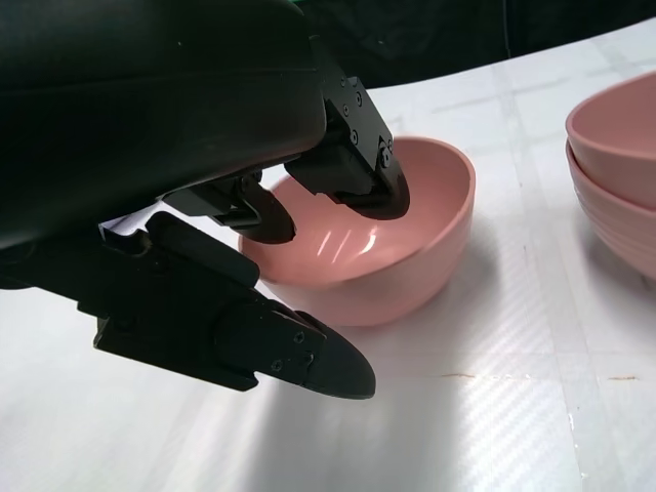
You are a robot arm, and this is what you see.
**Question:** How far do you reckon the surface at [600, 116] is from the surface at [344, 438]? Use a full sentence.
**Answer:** The direct distance between the surface at [600, 116] and the surface at [344, 438] works out to 18.2 cm.

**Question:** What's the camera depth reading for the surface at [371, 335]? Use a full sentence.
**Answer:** The distance from the camera to the surface at [371, 335] is 20.5 cm.

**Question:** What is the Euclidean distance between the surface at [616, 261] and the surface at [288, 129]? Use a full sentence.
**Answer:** As the crow flies, the surface at [616, 261] to the surface at [288, 129] is 18.0 cm.

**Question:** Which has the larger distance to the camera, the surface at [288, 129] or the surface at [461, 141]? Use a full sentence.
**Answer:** Comparing the surface at [288, 129] with the surface at [461, 141], the object at greater depth is the surface at [461, 141].

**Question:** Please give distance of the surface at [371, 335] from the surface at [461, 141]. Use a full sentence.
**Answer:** The estimated distance from the surface at [461, 141] to the surface at [371, 335] is 18.9 cm.

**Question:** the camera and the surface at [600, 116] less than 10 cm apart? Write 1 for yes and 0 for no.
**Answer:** 0

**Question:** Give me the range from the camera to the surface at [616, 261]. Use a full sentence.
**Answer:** Relative to the camera, the surface at [616, 261] sits at a depth of 18.8 cm.

